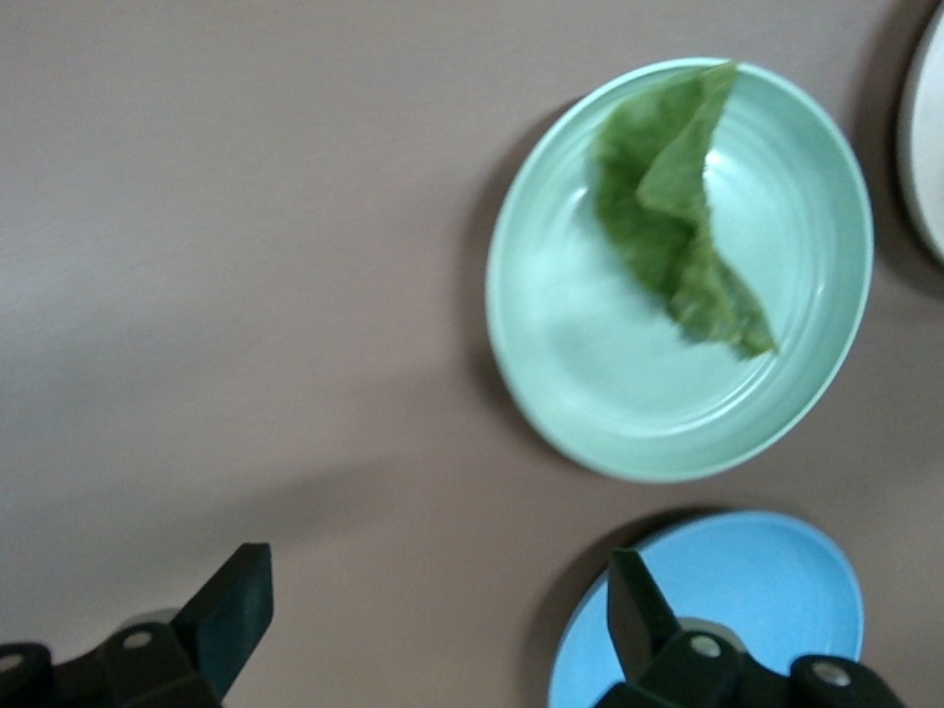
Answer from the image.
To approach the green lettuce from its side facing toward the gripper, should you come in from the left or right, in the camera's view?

Left

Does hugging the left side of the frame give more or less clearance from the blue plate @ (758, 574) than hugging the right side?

More

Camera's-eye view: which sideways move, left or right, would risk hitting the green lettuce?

Right

